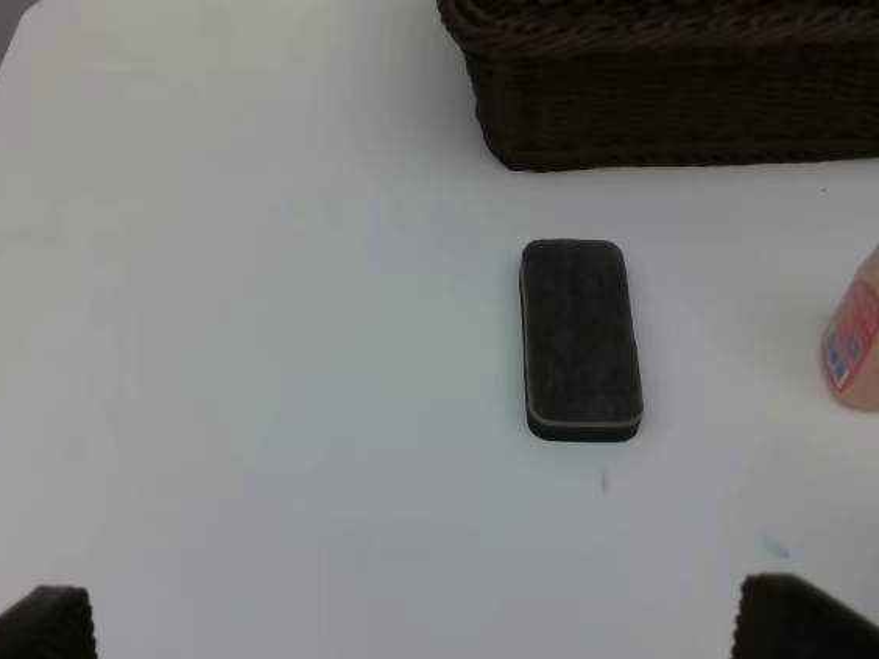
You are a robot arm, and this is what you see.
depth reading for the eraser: 44 centimeters
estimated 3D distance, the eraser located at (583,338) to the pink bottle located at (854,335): 11 centimeters
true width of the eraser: 5 centimeters
